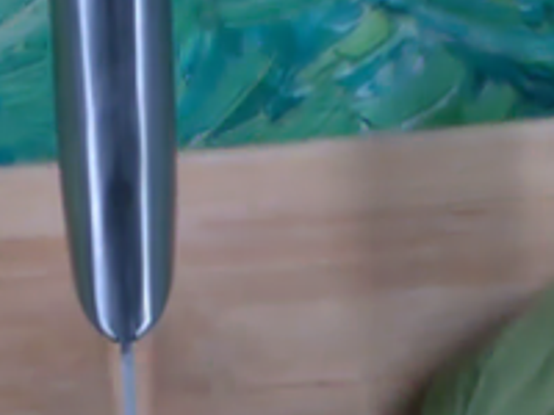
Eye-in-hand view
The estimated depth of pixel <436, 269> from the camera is 291 mm.
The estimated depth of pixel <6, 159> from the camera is 297 mm.
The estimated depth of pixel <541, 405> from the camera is 278 mm.
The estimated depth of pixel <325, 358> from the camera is 285 mm.
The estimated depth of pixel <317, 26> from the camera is 312 mm.
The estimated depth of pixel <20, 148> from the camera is 298 mm.
